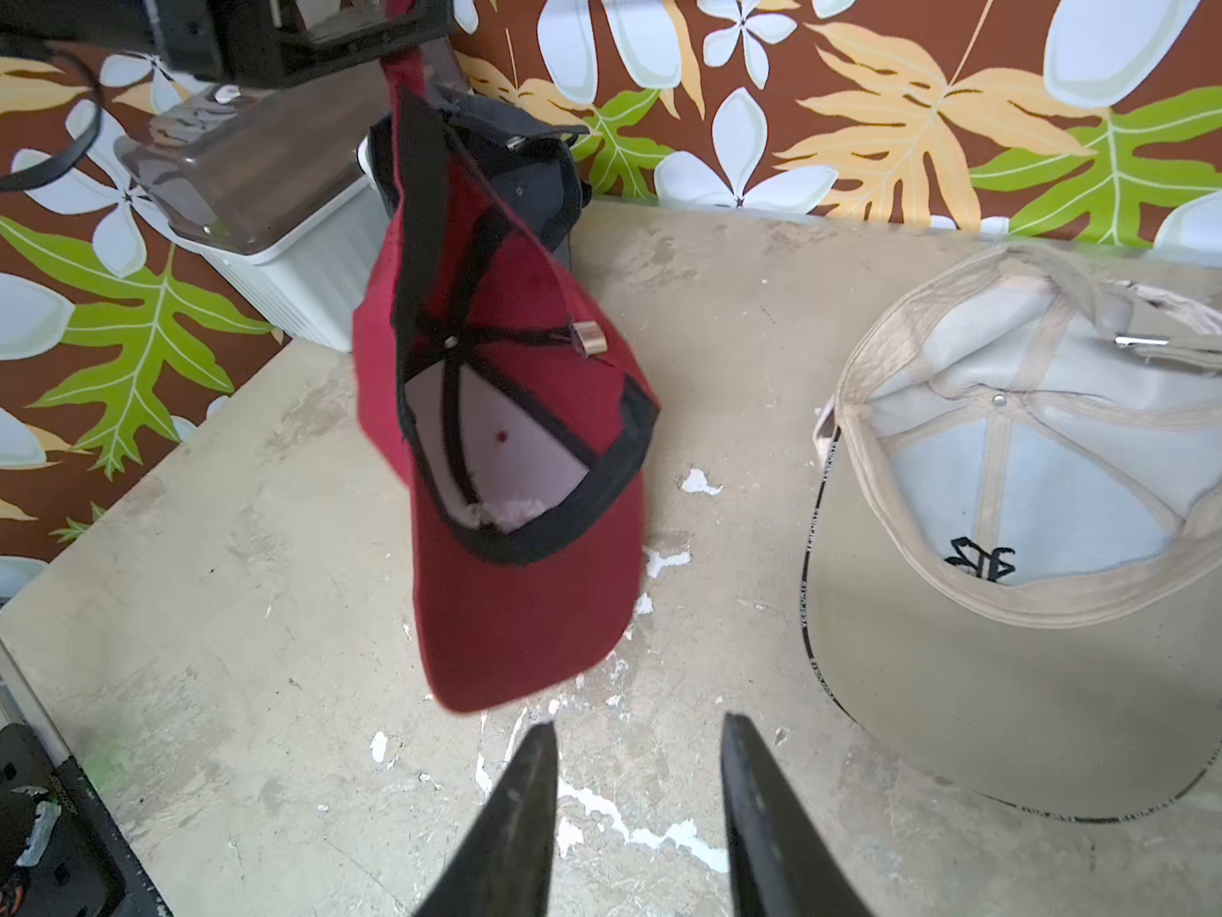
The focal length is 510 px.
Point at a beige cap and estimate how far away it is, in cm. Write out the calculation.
Pixel: (1055, 634)
Opposite edges: (953, 781), (1138, 283)
Span in the image = √((1138 − 953)² + (781 − 283)²) = 531 px
Physical span ≈ 26.3 cm
Distance = focal length × physical span / span in the image = 510 × 26.3 / 531 = 25.3 cm
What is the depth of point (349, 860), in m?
0.304
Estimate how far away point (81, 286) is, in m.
0.512
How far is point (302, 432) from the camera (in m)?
0.535
